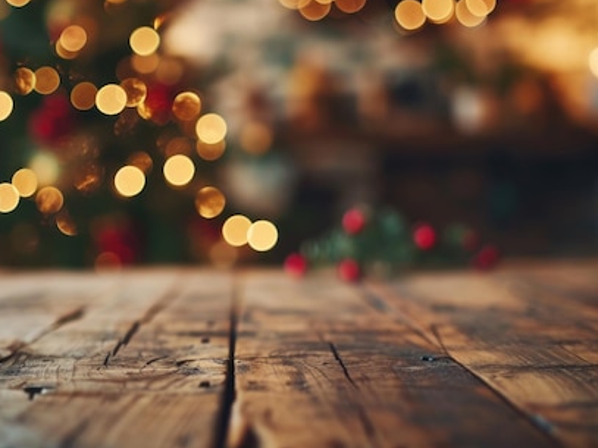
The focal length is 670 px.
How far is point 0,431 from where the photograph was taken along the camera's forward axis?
0.40 meters

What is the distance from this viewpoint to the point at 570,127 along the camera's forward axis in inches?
129

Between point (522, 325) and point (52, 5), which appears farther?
point (52, 5)

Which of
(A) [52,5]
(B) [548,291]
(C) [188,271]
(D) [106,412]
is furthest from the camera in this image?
(A) [52,5]

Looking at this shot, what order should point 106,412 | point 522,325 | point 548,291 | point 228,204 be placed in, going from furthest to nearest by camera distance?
point 228,204 → point 548,291 → point 522,325 → point 106,412

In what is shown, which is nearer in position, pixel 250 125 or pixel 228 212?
pixel 228 212

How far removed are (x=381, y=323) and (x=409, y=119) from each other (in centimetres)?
255

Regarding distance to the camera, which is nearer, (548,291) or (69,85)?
(548,291)

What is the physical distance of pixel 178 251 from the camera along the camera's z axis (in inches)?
90.2

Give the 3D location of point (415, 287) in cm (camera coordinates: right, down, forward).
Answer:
(20, 11, 120)

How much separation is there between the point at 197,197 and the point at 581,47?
235 centimetres

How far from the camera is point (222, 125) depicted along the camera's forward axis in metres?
3.05

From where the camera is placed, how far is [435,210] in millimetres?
3555

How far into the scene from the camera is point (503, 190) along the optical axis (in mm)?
3628

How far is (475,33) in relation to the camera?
3477 millimetres

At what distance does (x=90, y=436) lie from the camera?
1.30 feet

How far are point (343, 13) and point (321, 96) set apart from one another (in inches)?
20.4

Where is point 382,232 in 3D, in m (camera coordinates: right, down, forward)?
(0.17, 0.02, 1.40)

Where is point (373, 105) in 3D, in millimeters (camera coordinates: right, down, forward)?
(359, -576, 3318)

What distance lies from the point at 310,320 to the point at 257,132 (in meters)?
2.33

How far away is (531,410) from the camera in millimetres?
467

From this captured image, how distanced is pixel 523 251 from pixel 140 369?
3.22m

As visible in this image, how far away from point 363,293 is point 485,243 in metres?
2.57
